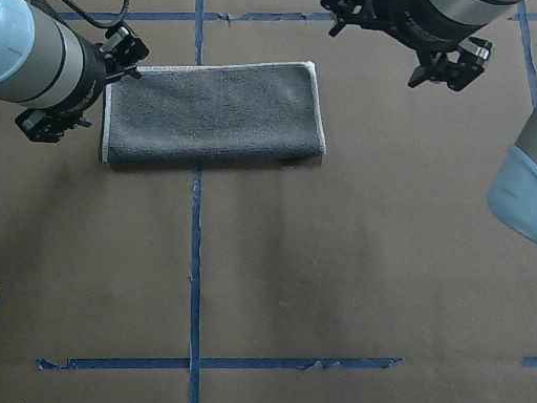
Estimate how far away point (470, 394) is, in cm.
74.7
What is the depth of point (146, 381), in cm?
75.2
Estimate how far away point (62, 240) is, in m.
0.798
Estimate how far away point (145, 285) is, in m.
0.783
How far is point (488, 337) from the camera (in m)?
0.768
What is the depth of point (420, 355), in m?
0.760
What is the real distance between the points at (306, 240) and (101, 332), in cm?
23.9
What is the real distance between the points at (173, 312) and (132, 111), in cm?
22.9
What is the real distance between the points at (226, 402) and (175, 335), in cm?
8.3
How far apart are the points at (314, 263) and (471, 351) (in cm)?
18.3
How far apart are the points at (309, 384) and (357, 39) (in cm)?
39.9
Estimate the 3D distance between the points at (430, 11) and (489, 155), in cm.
33.7
